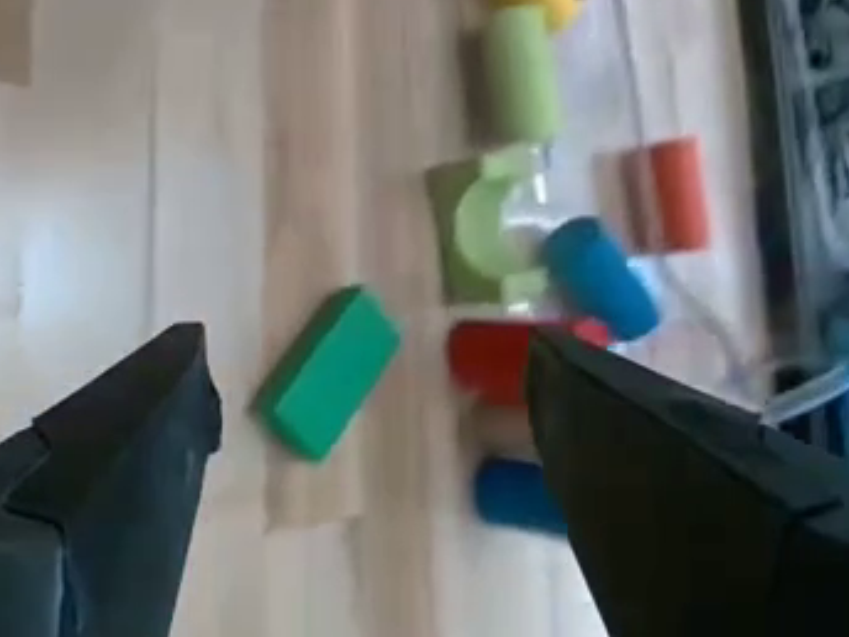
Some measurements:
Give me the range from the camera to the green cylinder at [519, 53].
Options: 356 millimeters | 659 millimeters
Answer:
356 millimeters
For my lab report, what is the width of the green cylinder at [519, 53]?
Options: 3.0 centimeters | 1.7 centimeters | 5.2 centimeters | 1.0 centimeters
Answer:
3.0 centimeters
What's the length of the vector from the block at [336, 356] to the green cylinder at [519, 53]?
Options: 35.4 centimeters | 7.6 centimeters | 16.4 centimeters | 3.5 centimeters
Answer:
16.4 centimeters
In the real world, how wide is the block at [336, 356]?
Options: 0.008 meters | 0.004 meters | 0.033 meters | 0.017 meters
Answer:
0.033 meters
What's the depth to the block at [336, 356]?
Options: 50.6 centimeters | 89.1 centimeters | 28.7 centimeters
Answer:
28.7 centimeters
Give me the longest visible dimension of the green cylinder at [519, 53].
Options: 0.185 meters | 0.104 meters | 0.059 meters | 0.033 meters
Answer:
0.059 meters
